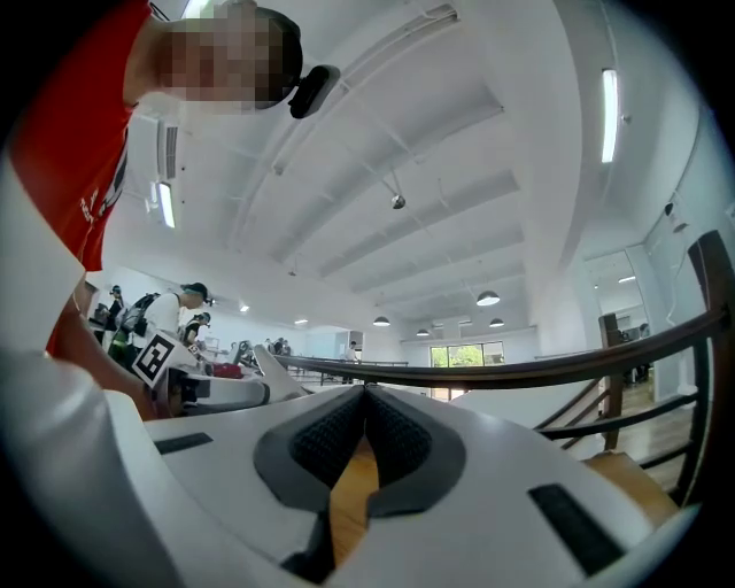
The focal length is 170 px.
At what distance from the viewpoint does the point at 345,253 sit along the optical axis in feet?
15.163

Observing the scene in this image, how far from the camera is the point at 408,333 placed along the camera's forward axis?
7079mm

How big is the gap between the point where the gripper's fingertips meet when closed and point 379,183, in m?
2.994

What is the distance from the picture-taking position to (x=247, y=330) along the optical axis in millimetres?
4953

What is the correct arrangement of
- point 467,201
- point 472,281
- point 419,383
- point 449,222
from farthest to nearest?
1. point 472,281
2. point 449,222
3. point 467,201
4. point 419,383

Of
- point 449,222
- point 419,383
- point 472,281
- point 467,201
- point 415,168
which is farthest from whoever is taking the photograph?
point 472,281

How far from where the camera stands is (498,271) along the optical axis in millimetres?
4554

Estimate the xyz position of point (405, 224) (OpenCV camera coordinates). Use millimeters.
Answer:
(821, -1550, 3574)

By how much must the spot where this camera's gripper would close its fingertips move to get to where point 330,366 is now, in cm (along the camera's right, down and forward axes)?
(-22.1, 37.4, 87.8)

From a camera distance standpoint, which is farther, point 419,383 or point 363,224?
point 363,224

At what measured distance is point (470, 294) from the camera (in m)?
5.739

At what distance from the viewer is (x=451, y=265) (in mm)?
4542

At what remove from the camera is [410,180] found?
2556mm

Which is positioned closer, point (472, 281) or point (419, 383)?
point (419, 383)

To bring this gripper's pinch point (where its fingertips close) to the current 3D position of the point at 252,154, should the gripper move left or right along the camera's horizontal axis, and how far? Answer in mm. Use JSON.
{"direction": "left", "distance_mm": 1605}

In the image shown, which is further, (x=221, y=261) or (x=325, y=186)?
(x=221, y=261)

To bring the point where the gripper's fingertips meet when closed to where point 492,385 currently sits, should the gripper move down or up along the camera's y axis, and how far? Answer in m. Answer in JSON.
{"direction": "down", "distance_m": 0.226}

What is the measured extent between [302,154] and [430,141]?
1765 millimetres

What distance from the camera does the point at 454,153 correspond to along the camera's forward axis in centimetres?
199.3

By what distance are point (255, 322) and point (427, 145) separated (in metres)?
6.305

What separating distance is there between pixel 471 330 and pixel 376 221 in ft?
19.488

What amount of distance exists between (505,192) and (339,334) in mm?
6122

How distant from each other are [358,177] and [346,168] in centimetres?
25.7

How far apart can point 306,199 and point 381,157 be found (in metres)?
1.491

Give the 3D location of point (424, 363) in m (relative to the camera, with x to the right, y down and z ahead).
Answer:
(2.238, 2.706, 6.494)

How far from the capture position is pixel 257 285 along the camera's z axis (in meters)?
4.445

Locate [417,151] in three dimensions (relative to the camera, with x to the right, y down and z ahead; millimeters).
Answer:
(667, -1963, 1907)
